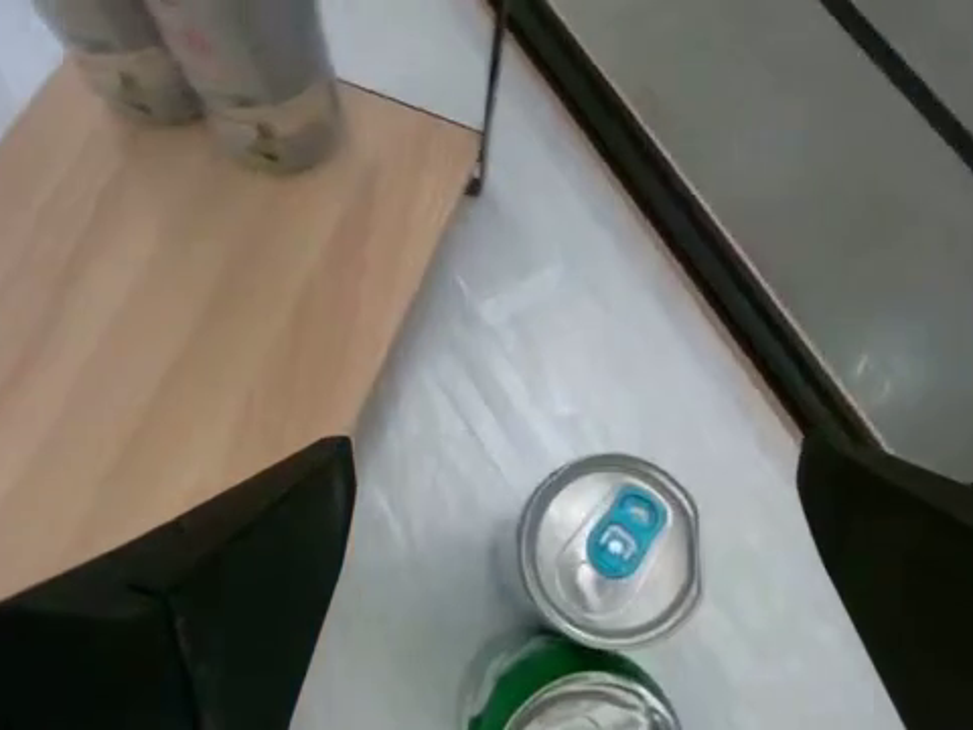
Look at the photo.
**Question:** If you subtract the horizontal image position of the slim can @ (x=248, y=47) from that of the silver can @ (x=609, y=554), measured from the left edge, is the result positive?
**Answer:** Yes.

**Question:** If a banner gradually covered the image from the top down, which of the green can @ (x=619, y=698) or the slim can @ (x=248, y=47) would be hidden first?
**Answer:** The slim can.

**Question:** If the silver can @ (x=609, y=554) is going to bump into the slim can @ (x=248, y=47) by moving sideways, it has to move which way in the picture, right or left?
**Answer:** Left.

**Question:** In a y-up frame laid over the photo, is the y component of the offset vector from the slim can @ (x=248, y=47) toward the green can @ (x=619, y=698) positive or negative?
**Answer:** Negative.

